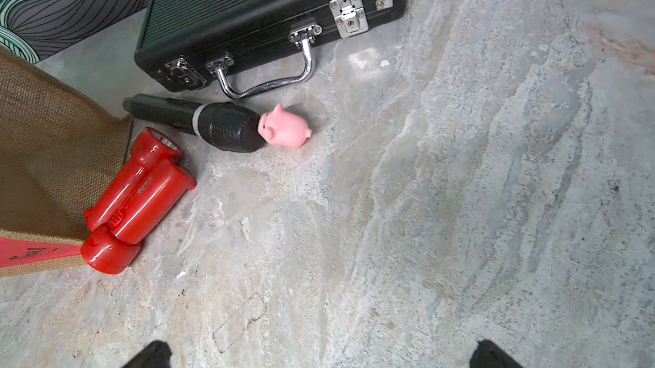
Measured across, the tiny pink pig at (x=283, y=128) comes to 4.1 centimetres.
